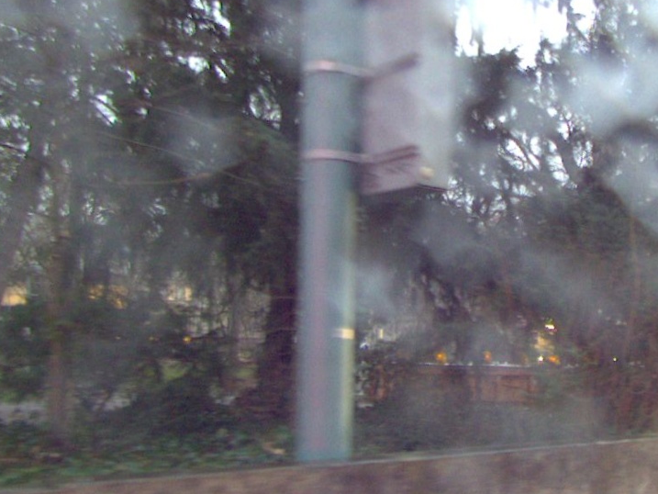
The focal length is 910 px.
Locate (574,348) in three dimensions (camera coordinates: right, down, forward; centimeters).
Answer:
(250, 98, 901)

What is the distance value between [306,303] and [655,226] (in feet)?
17.0

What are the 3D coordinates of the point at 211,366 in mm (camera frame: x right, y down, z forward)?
(-1436, 1423, 11296)

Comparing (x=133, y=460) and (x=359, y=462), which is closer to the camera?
(x=359, y=462)

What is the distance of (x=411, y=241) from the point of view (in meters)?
12.5

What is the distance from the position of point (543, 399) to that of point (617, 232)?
259cm

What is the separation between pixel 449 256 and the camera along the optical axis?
12.5 metres

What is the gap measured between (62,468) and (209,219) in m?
4.92

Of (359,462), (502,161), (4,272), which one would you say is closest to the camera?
(359,462)

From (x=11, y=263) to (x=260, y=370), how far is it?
31.1 meters

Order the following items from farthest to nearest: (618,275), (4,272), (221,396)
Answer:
(4,272)
(221,396)
(618,275)

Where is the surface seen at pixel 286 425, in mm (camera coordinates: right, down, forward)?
(-543, 2228, 11771)

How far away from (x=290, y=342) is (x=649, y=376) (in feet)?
19.2

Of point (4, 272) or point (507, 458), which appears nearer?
point (507, 458)

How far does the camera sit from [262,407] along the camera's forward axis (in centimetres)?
770

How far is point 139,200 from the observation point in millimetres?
13038

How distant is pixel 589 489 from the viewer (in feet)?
20.3

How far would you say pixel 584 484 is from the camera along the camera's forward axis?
6.17 m

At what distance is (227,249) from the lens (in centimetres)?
1194

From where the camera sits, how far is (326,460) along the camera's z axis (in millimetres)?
7336

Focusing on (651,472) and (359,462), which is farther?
(359,462)

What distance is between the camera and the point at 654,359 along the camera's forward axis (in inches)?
364

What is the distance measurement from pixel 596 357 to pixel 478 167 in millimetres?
7259
